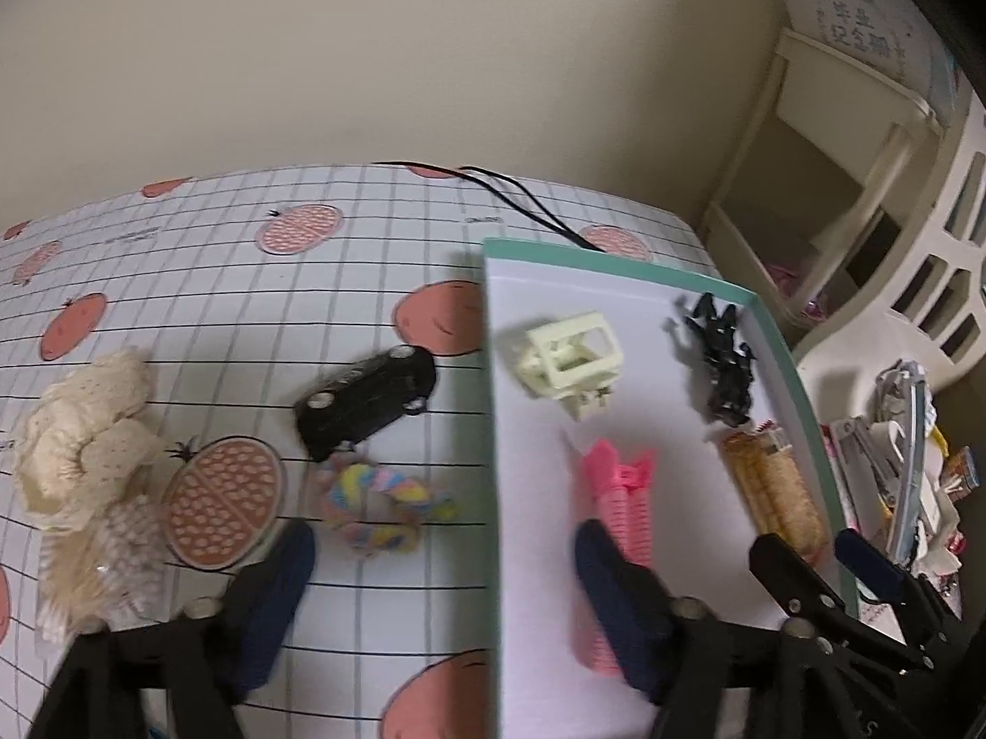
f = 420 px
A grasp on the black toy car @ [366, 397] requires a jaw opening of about 1.3 inches.
